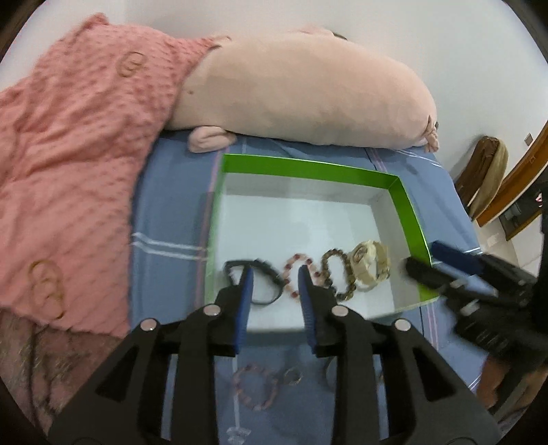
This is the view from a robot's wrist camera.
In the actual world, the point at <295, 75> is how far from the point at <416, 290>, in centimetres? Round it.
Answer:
Around 39cm, point to point.
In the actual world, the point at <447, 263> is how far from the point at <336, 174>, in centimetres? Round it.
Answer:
Around 20cm, point to point.
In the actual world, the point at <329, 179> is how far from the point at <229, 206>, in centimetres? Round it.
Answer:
Around 15cm, point to point.
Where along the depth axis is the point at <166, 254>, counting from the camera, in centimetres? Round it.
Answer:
25cm.
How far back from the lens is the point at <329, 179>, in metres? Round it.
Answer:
It's 0.30m away.
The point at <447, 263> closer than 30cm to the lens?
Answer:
Yes
